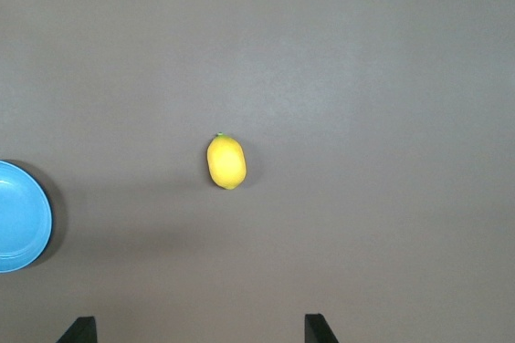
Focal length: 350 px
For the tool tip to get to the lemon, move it 1 inch right, 3 inches up and 16 inches forward.
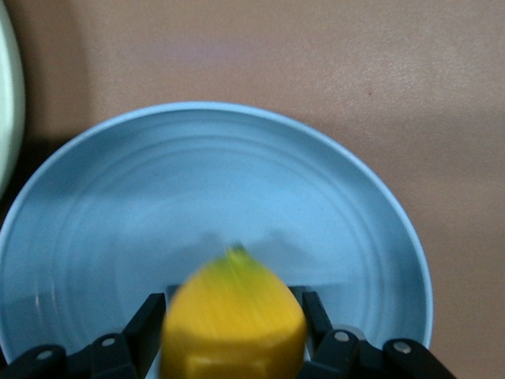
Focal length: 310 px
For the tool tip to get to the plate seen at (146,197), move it 2 inches left, 2 inches up and 1 inch back.
